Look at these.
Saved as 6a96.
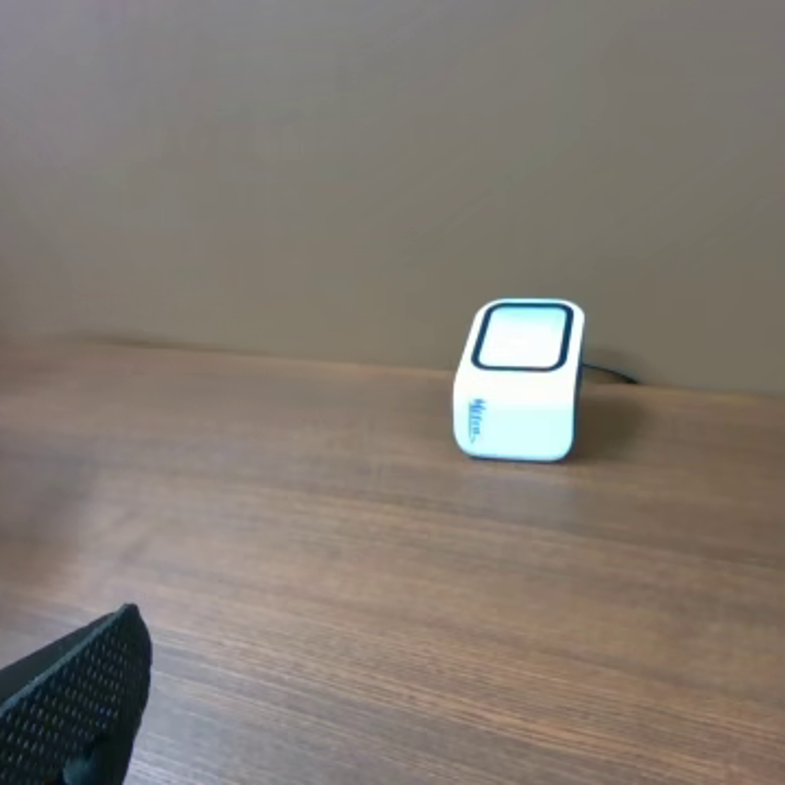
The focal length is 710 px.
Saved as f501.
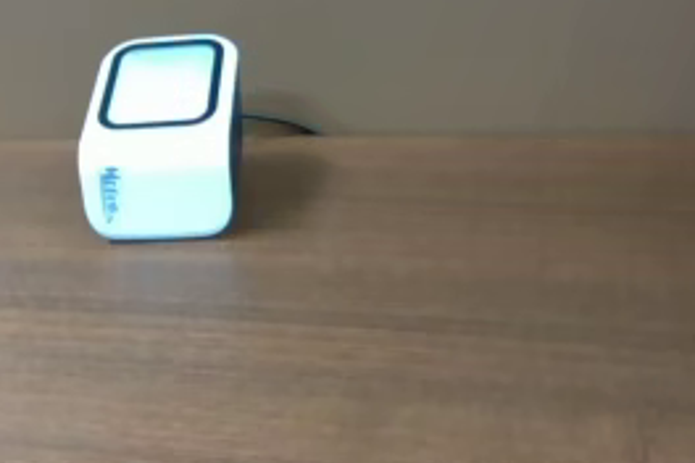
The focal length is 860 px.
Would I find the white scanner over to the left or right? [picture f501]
left
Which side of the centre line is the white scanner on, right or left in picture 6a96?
right
